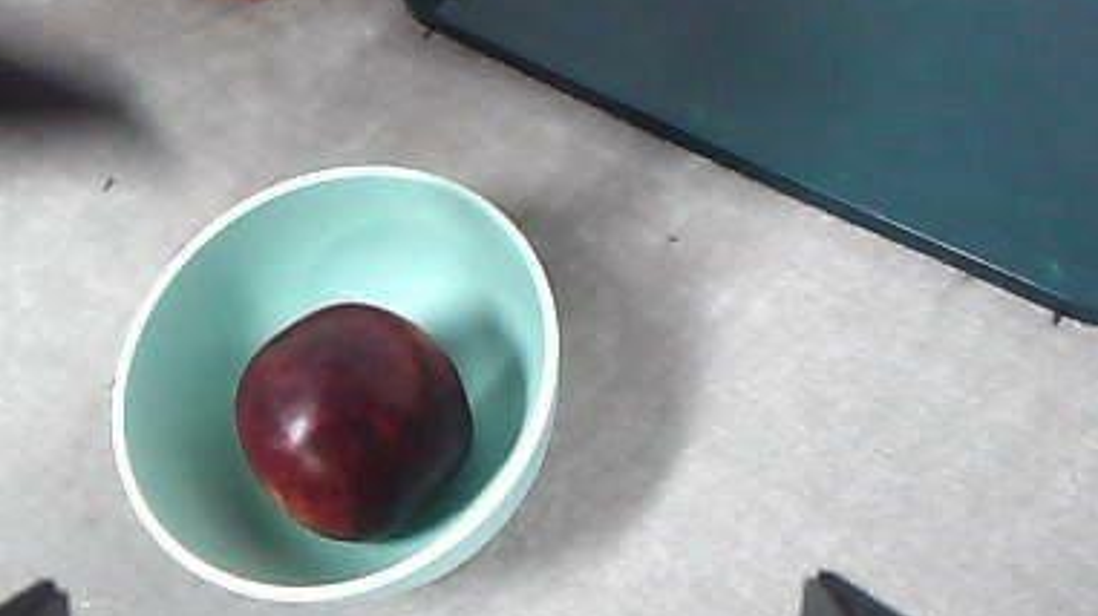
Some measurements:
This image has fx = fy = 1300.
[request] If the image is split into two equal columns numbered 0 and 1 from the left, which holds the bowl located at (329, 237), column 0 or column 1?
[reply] column 0
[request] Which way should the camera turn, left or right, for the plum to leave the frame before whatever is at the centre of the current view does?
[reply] right
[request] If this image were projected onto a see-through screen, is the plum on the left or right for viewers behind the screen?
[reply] right
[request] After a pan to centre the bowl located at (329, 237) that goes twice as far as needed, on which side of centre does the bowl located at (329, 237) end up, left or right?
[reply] right
